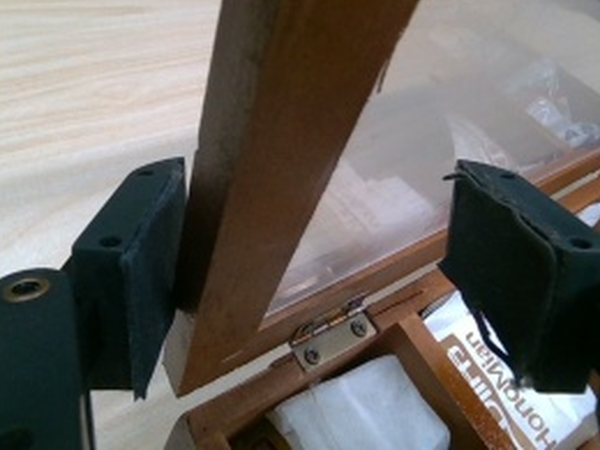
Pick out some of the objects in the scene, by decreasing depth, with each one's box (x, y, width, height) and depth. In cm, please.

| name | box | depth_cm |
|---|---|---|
| white plastic packet | [425, 293, 173, 157] | 14.9 |
| white plastic packet | [268, 355, 182, 95] | 13.0 |

